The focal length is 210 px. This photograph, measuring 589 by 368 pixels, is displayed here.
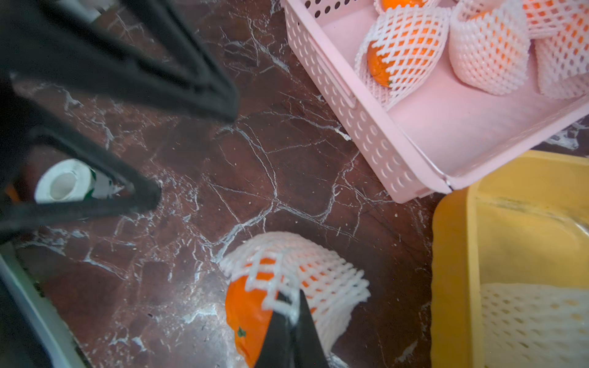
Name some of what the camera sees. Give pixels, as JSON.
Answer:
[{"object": "foam net", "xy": [318, 270]}, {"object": "yellow tray", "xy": [452, 248]}]

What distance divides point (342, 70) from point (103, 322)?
0.290m

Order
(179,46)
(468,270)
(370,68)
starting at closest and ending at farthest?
(179,46) < (468,270) < (370,68)

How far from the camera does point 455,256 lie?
14.3cm

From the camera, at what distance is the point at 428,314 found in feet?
0.576

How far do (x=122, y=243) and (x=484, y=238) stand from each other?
1.141 feet

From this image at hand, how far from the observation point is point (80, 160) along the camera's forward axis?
114mm

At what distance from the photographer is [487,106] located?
0.233m

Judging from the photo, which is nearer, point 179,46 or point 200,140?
point 179,46

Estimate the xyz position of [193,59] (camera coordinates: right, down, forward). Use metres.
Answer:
(-0.029, -0.035, 0.064)

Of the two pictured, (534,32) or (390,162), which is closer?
(390,162)

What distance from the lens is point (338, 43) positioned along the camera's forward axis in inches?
10.81

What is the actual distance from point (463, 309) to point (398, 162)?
3.83 inches

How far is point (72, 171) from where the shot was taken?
0.207 metres

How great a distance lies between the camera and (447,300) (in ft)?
0.485

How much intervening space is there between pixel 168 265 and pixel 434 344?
0.235 m

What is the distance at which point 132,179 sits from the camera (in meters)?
0.121

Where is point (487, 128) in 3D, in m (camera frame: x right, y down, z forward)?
(0.216, -0.054, 0.225)
